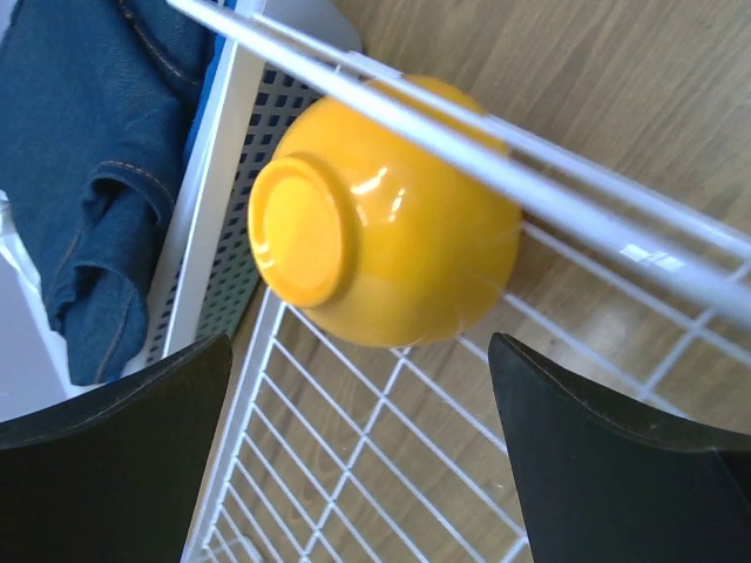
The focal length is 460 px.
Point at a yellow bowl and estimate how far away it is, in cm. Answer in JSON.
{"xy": [392, 246], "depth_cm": 14.5}
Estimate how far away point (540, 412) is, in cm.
10.4
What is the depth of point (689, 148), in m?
0.172
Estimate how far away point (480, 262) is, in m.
0.156
